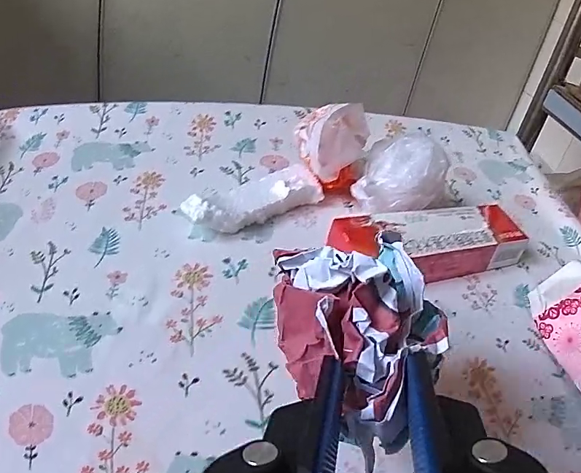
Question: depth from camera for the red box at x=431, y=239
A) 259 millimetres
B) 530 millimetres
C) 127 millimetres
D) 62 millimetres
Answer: A

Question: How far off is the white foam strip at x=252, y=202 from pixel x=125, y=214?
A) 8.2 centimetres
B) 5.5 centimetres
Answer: A

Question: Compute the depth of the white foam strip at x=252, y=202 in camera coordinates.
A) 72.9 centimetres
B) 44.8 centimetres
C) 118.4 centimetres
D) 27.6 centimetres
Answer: D

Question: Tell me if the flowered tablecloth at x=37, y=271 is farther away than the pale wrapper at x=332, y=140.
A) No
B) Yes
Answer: A

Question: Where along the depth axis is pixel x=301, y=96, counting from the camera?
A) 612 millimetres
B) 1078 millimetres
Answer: B

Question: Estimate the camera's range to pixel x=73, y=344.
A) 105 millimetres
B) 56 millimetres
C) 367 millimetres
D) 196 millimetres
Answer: D

